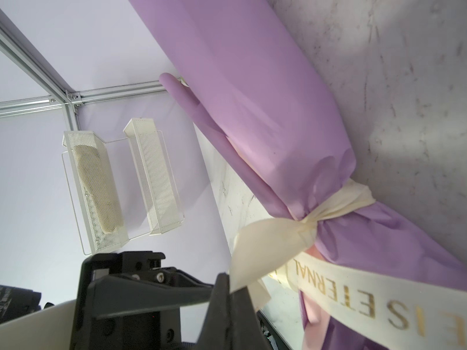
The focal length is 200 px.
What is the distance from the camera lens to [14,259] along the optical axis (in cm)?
57.3

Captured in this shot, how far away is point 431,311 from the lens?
0.080m

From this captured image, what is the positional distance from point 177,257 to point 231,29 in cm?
70.5

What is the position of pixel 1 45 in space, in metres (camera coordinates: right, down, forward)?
(-0.487, -0.254, 0.392)

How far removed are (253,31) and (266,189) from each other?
0.103 meters

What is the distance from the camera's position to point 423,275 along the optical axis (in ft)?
0.280

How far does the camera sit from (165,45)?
0.417 ft

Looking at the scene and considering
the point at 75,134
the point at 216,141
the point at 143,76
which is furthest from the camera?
the point at 143,76

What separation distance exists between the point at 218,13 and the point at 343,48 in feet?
0.281

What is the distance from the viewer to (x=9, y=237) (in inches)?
22.62

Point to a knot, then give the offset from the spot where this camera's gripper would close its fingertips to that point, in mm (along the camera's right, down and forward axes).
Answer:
(311, 224), offset (51, -20, 28)

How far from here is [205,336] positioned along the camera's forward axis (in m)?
0.061

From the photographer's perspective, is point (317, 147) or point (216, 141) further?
point (216, 141)

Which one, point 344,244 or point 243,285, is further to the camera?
point 344,244

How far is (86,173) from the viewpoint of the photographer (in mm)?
518

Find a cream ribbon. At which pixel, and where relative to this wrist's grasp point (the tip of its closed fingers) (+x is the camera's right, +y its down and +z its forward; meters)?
[376, 298], offset (0.066, 0.003, -0.006)

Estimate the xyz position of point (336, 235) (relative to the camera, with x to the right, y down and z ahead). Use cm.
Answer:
(5.6, 3.1, 11.1)

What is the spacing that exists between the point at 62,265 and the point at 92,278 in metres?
0.662

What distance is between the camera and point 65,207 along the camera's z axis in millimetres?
617
